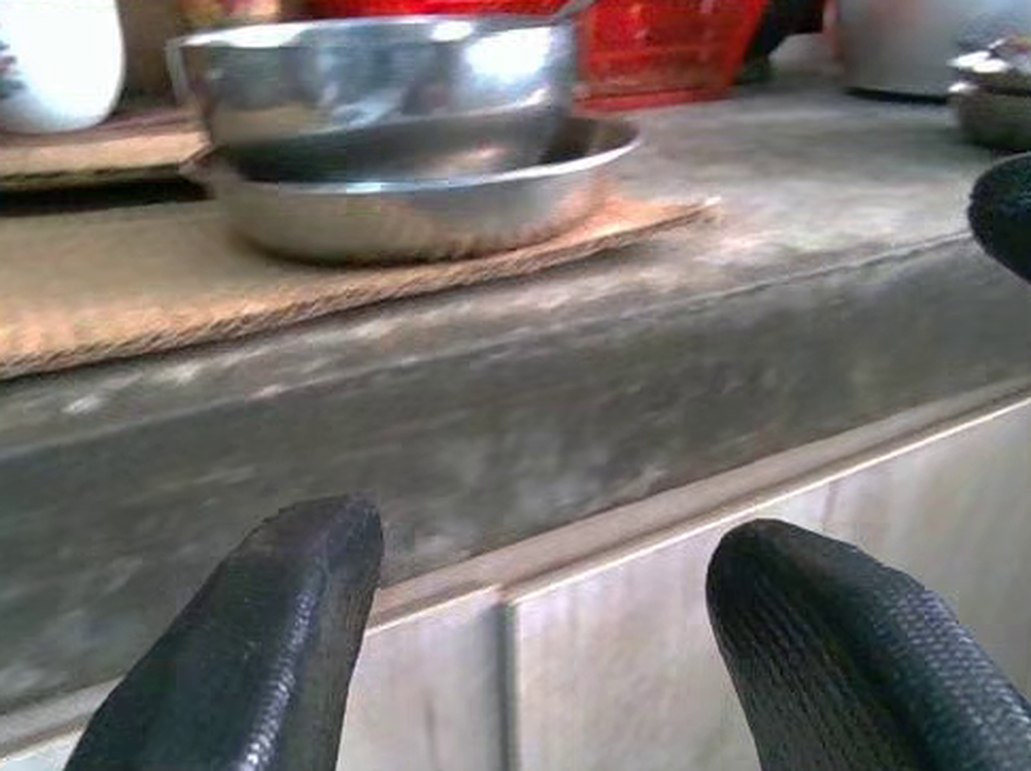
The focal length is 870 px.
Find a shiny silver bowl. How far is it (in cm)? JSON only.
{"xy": [339, 98], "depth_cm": 26.5}
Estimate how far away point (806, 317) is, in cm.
30.8
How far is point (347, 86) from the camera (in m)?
0.263
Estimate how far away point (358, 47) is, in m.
0.256
